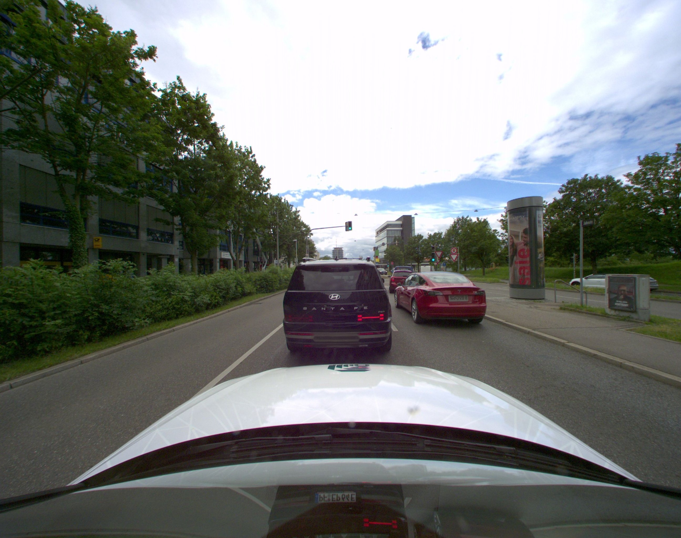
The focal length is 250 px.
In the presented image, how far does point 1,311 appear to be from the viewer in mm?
4225

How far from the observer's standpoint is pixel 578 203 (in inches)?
1192

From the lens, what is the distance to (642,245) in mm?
27387

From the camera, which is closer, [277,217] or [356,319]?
[356,319]

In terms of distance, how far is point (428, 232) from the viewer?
58.6 m

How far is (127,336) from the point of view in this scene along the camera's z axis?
6115mm

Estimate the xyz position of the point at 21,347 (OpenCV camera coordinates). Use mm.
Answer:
(-5706, 1394, 4491)

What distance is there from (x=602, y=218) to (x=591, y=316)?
25.2m

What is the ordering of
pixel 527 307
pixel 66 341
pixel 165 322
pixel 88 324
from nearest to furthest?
pixel 66 341 < pixel 88 324 < pixel 165 322 < pixel 527 307

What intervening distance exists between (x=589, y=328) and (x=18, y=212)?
72.7 feet

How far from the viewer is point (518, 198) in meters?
12.2

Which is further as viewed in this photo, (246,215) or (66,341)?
(246,215)

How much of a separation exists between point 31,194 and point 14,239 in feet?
7.97

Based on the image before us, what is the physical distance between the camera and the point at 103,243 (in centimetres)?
1626

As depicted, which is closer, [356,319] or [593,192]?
[356,319]

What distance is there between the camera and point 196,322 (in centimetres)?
823

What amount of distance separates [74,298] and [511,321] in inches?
393

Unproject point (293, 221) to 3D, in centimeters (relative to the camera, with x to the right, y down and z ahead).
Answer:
(-937, -822, 4655)

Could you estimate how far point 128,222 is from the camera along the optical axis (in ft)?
59.7

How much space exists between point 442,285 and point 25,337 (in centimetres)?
830

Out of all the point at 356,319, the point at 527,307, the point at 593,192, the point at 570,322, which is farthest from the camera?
the point at 593,192

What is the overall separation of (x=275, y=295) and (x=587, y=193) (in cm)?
3812

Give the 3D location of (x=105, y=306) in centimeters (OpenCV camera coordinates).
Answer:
(-546, 88, 580)
